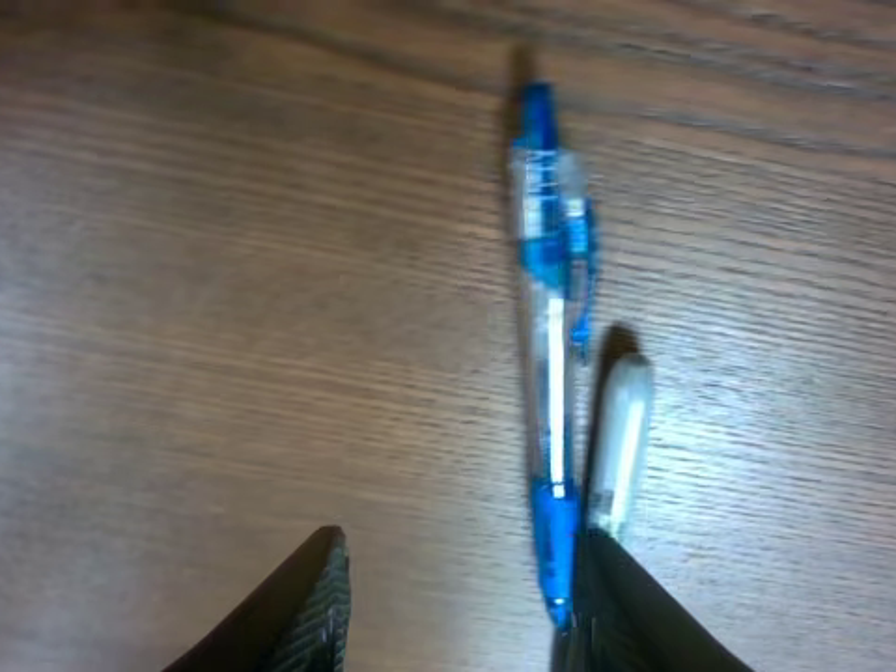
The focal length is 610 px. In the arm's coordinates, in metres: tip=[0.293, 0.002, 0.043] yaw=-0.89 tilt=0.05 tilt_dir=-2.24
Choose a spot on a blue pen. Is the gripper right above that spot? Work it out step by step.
Blue pen: at (547, 374)
Going straight down, the gripper lands at: (461, 377)
Error right in the image ~ 0.020 m
Error up in the image ~ 0.003 m
Image right, in the arm's axes = (cos(yaw), sin(yaw)) = (cos(-0.89), sin(-0.89)) = (0.629, -0.777)
Image up, in the arm's axes = (-sin(yaw), cos(yaw)) = (0.777, 0.629)
Move = error right * image right + error up * image up = 0.020 * (0.629, -0.777) + 0.003 * (0.777, 0.629) = (0.015, -0.014) m
New position = tip + move = (0.293, 0.002) + (0.015, -0.014) = (0.308, -0.012) m
Length of the move = sqrt(0.015**2 + (-0.014)**2) = 0.021 m
Lined up (within 0.02 m)? 0.021 >= 0.02, so no
